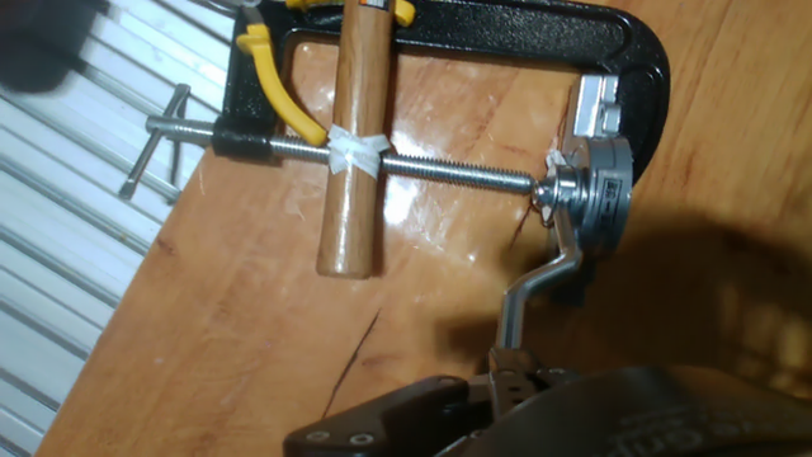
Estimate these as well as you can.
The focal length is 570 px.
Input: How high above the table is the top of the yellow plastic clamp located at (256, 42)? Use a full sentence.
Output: The top of the yellow plastic clamp located at (256, 42) is 1.8 inches above the table.
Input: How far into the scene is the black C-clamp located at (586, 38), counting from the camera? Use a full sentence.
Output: Along the camera's viewing axis, the black C-clamp located at (586, 38) is 15.2 inches out.
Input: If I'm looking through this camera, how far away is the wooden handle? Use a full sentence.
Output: The camera is separated from the wooden handle by 14.1 inches.
